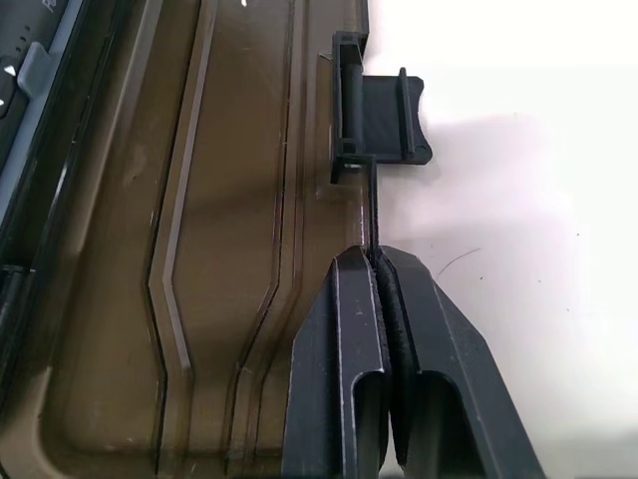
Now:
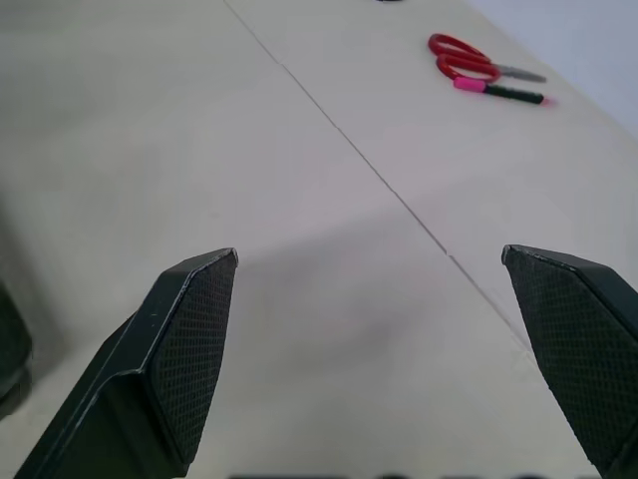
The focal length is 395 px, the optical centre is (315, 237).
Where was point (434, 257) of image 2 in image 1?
out of view
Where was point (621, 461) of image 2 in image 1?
on the gripper
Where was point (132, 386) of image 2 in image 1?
on the gripper
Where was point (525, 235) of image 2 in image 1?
out of view
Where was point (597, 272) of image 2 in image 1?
on the gripper
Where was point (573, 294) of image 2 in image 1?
on the gripper
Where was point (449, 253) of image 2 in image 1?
out of view
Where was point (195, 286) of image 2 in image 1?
on the gripper
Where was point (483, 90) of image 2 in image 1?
out of view
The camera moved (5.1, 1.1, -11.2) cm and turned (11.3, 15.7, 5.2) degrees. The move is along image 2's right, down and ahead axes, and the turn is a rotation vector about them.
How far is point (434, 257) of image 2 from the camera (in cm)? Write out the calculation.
In image 1: out of view, so can't triangulate
Depth ≈ 27.3 cm
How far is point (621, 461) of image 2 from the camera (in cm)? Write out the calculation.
In image 1: it moves with the camera, so can't triangulate
Depth ≈ 6.3 cm
